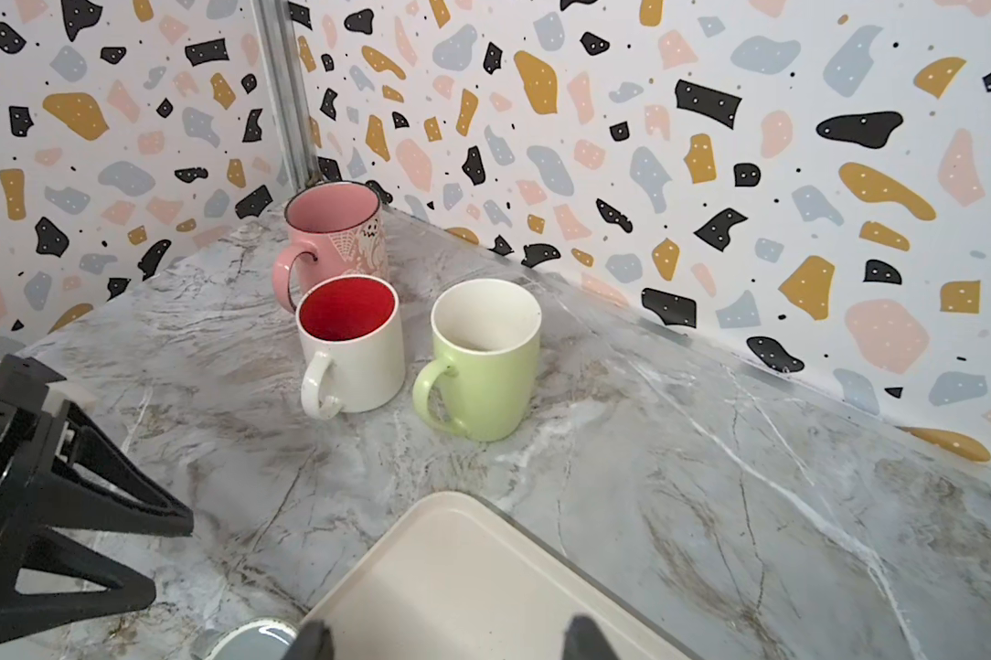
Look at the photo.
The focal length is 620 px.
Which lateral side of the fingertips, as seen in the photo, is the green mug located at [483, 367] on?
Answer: Right
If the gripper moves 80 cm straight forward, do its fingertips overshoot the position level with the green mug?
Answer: Yes
